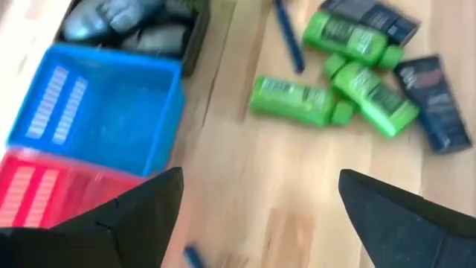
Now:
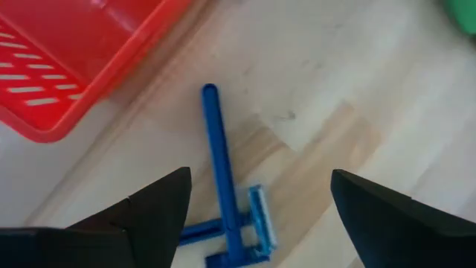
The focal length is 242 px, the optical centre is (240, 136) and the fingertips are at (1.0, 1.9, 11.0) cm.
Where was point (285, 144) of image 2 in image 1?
[249, 257]
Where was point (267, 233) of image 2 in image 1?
out of view
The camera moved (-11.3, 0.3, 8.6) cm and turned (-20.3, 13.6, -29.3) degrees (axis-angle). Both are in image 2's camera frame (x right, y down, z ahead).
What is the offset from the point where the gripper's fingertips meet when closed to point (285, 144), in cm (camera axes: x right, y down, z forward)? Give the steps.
Match in image 1: (249, 257)
Lens distortion: small
With the camera's turn undone = (249, 257) rotated by (20.3, -13.6, 29.3) degrees = (158, 144)
Parallax in x = 158 - 285 = -127 px
Pixels from centre = 158 - 240 = -82 px
Depth = (focal length * move right - pixels from centre * move ahead) / parallax = (242 * (-11.3) - (-82) * 8.6) / (-127) = (-2734.6 - (-705.2)) / (-127) = -2029.4 / (-127) = 16.0 cm
Right of the camera = (x - centre x) * depth / focal length = (285 - 240) * 16.0 / 242 = 3.0 cm
Down from the camera = (y - centre y) * depth / focal length = (144 - 136) * 16.0 / 242 = 0.5 cm
Offset = (right, down, depth) - fingertips = (3.0, 0.5, 16.0) - (1.0, 1.9, 11.0) = (2.0, -1.4, 5.0) cm
Is that point where the fingertips would close? no
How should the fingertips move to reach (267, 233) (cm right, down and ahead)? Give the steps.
Match in image 1: out of view, so can't triangulate
Depth: about 15.1 cm
Right of the camera = (x - centre x) * depth / focal length = (267 - 240) * 15.1 / 242 = 1.7 cm
Down from the camera = (y - centre y) * depth / focal length = (233 - 136) * 15.1 / 242 = 6.1 cm
Offset = (right, down, depth) - fingertips = (1.7, 6.1, 15.1) - (1.0, 1.9, 11.0) = (0.7, 4.2, 4.1) cm
Is that point where the fingertips would close? no
